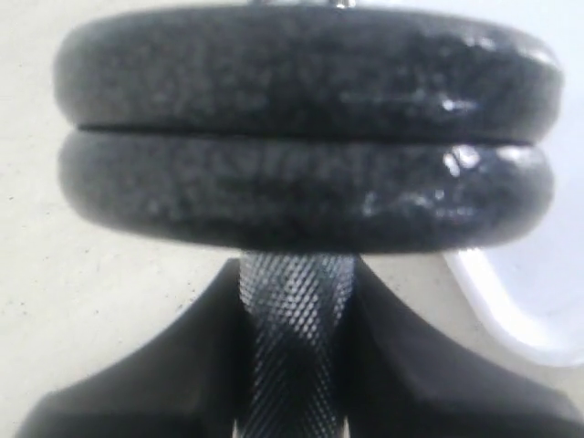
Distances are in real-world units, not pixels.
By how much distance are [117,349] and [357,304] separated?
15.9 centimetres

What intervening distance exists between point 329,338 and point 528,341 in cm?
14.7

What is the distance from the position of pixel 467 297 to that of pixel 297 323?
0.467 feet

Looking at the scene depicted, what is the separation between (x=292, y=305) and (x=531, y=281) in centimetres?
16.2

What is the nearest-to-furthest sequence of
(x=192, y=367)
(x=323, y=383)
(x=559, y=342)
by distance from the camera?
(x=192, y=367) < (x=323, y=383) < (x=559, y=342)

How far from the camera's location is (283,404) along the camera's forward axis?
94 millimetres

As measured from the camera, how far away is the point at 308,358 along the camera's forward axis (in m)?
0.092

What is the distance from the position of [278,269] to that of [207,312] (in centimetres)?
1.8

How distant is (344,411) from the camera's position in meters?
0.100

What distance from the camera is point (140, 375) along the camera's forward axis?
0.226ft

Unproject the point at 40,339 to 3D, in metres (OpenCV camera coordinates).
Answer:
(-0.120, 0.068, 0.218)

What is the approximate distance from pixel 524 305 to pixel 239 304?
15.9 cm

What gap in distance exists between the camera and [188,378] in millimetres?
68

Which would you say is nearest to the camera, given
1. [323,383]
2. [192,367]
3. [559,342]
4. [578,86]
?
[192,367]

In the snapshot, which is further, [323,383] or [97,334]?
[97,334]

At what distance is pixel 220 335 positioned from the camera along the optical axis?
0.084 meters

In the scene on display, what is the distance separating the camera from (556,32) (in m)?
0.256

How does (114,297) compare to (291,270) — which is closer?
(291,270)

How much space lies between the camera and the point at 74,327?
0.719 ft

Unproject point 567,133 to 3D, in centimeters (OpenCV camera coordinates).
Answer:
(14.2, -3.3, 23.3)

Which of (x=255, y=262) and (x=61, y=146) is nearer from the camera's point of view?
(x=255, y=262)

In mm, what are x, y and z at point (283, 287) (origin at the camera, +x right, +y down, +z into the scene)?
(-1, 18, 90)

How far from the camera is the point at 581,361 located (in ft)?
0.642
